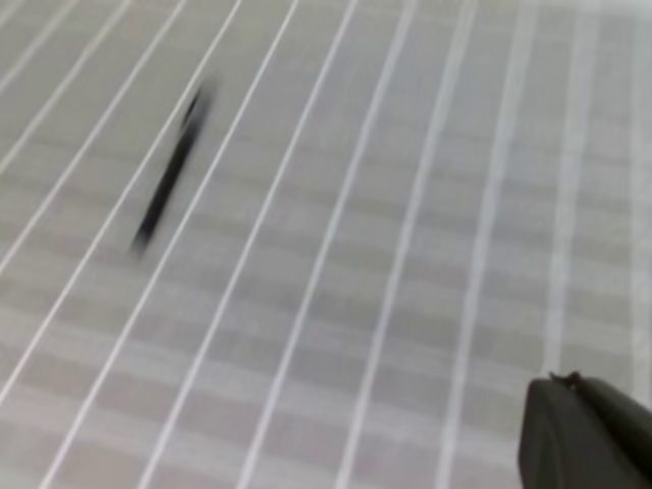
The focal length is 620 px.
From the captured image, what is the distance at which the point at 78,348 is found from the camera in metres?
0.357

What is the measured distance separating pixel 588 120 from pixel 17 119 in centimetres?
42.7

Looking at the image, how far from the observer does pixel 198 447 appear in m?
0.324

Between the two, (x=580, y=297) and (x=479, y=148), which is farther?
(x=479, y=148)

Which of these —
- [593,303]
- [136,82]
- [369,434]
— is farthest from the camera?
[136,82]

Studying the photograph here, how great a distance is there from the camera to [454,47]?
521 mm

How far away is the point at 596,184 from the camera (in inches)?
17.08

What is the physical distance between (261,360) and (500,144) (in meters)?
0.242

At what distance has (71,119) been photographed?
46.8 cm

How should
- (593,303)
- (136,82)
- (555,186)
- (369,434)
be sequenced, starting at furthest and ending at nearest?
(136,82) > (555,186) > (593,303) > (369,434)

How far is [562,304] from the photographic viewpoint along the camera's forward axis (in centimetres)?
37.8

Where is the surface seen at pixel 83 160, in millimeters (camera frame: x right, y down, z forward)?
(-165, -73, 443)

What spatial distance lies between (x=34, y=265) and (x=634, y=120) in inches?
17.25

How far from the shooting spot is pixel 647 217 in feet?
1.369

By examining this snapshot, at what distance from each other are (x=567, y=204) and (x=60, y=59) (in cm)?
40.7

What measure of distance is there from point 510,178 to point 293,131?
16.0 centimetres

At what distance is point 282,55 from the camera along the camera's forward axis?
1.694 ft

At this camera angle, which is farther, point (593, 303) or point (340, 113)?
point (340, 113)

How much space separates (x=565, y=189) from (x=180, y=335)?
0.277 meters

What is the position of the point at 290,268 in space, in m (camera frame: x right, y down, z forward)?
(-0.015, 0.004, 0.390)

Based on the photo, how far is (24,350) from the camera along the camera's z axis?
1.169ft

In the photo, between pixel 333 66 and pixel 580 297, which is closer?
pixel 580 297

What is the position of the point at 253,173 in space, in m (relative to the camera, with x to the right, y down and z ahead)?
(-0.044, -0.063, 0.436)
